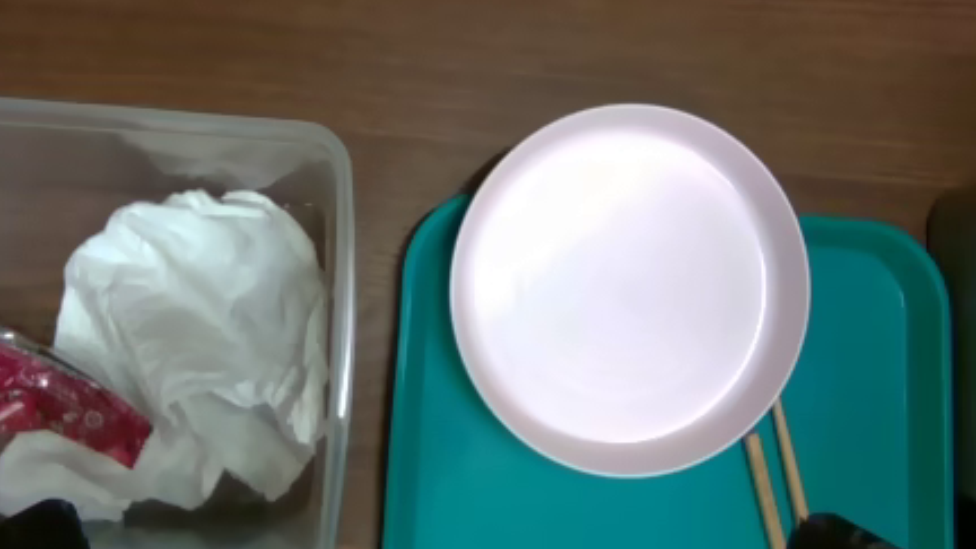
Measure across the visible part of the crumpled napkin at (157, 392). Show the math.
Real size ~ 14.0 cm
Edges: (157, 204), (157, 500)
Size in pixels = 500 - 204 = 296 px
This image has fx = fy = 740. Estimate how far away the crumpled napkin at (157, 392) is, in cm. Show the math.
Distance from the camera = focal length * real size / size in pixels = 740 * 14.0 / 296 = 35.0 cm
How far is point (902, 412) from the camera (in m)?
0.41
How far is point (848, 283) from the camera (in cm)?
41.8
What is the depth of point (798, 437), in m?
0.40
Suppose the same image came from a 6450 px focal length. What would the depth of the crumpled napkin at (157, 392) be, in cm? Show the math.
Distance from the camera = focal length * real size / size in pixels = 6450 * 14.0 / 296 = 305.1 cm
